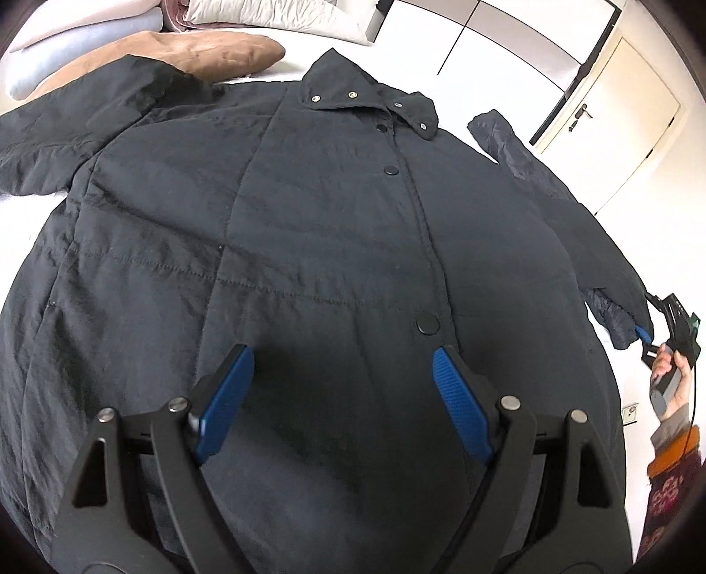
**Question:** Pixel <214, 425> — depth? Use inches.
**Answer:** Roughly 2.7 inches.

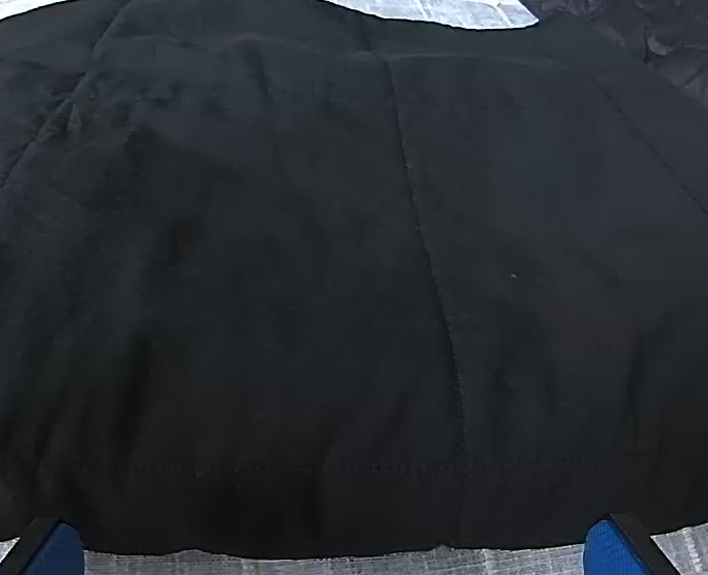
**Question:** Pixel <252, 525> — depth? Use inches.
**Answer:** Roughly 5.9 inches.

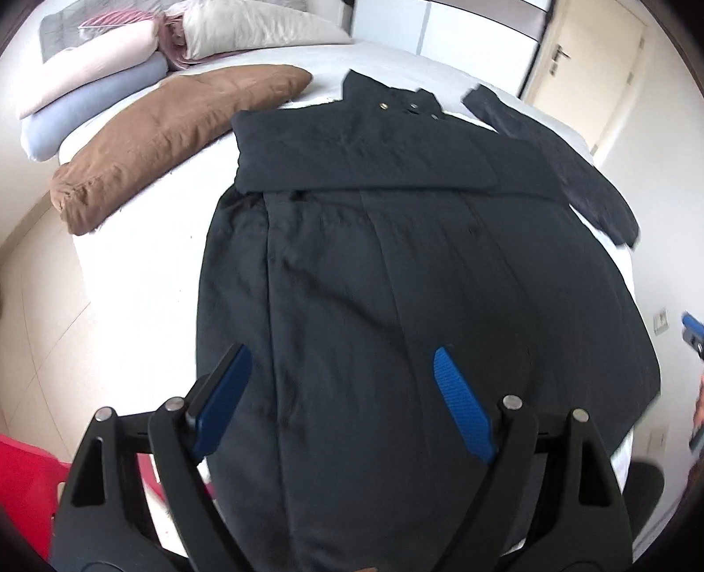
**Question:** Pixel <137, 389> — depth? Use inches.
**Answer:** Roughly 7.1 inches.

